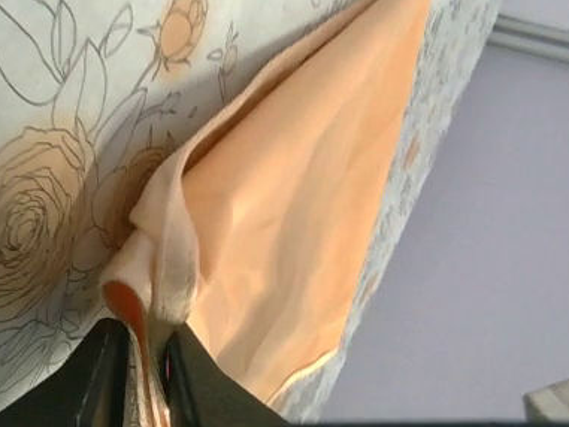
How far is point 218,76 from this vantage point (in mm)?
164

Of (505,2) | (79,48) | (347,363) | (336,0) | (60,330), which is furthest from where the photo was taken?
(347,363)

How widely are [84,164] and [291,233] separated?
0.109 metres

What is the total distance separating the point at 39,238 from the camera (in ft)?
0.376

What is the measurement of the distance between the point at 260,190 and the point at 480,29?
0.581 metres

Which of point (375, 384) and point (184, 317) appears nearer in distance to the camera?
point (184, 317)

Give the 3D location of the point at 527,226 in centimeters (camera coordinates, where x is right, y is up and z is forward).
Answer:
(28.6, -1.7, 84.9)

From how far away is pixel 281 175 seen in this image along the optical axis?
0.195 metres

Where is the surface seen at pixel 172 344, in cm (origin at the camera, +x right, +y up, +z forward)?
(-2.2, -2.5, 12.2)

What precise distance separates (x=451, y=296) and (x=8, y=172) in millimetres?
803

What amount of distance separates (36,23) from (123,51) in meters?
0.026

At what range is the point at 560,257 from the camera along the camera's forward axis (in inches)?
32.99

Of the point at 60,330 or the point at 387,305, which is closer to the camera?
the point at 60,330

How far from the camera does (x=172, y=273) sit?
13.9 cm

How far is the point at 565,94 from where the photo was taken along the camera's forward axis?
2.823ft

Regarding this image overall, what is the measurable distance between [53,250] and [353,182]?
0.164m

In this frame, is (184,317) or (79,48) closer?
(79,48)

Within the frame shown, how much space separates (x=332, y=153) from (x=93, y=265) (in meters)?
0.117

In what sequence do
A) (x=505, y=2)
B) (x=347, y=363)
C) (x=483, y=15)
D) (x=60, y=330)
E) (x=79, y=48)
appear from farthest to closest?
(x=347, y=363)
(x=505, y=2)
(x=483, y=15)
(x=60, y=330)
(x=79, y=48)

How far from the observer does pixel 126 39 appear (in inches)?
4.68

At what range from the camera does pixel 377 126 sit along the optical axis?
10.74 inches

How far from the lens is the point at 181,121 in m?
0.153

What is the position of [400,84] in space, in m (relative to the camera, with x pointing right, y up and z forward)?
(0.046, 0.053, 0.284)
